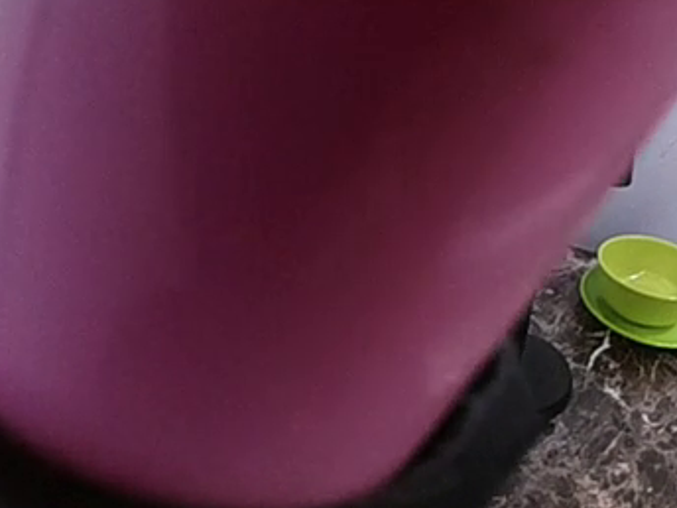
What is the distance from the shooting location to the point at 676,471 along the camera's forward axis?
44.2 centimetres

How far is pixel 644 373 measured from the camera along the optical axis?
541mm

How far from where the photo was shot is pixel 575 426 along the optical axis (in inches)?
19.30

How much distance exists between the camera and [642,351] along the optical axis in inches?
22.31

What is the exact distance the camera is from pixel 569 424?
493 millimetres

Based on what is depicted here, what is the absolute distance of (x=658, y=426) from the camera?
486 mm
